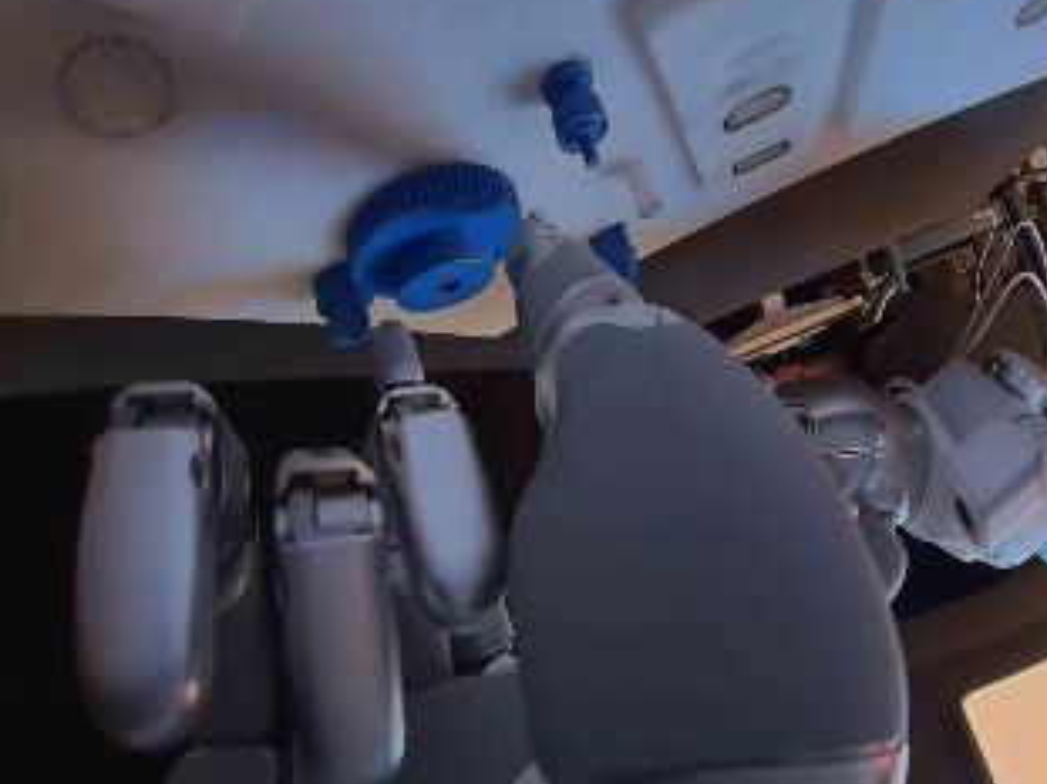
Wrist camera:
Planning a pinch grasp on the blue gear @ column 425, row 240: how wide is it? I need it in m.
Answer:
roughly 0.055 m
